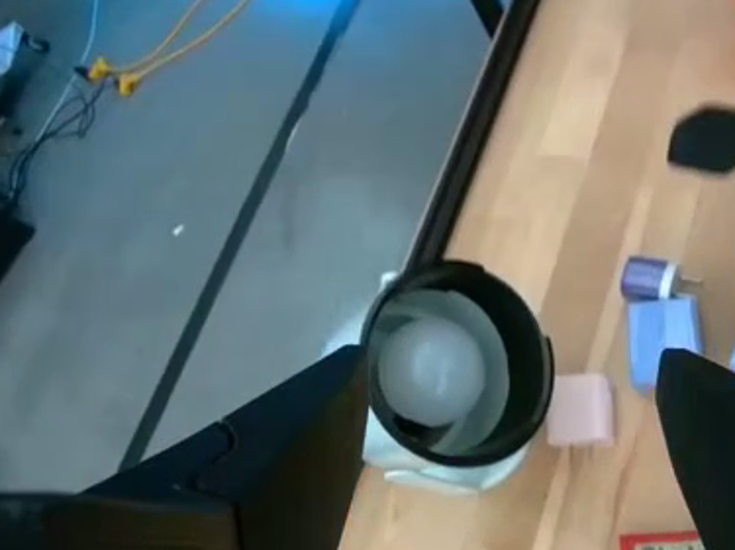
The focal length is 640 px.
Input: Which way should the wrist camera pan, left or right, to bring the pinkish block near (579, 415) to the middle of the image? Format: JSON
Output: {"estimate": "right"}
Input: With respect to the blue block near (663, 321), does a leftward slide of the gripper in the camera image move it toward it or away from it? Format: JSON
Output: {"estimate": "away from it"}
